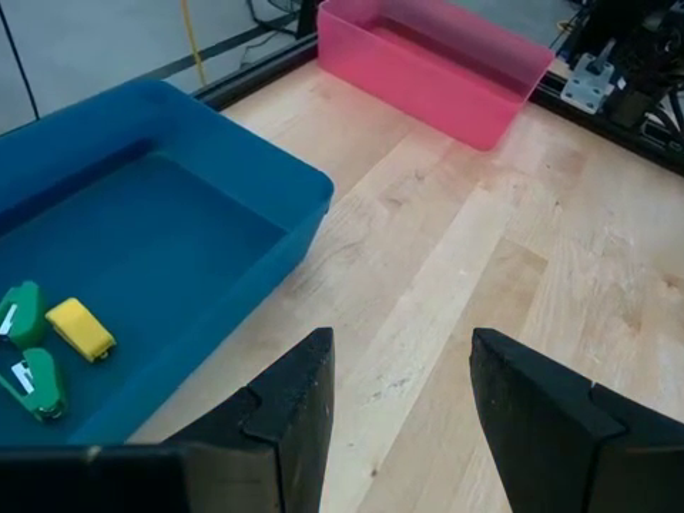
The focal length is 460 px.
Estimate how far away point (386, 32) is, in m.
0.650
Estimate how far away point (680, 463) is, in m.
0.045
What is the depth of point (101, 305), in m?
0.304
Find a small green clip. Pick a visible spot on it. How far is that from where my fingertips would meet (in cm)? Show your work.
Where the fingertips would meet: at (398, 342), depth ~ 11.0 cm
Small green clip: at (17, 325), depth ~ 26.5 cm
Forward = object depth - fingertip depth = 26.5 - 11.0 = 15.5 cm
Right of the fingertips ~ -20.6 cm
Down from the fingertips ~ 1.8 cm
Distance = sqrt(forward**2 + right**2 + down**2) = sqrt(15.5**2 + (-20.6)**2 + 1.8**2) = 25.8 cm
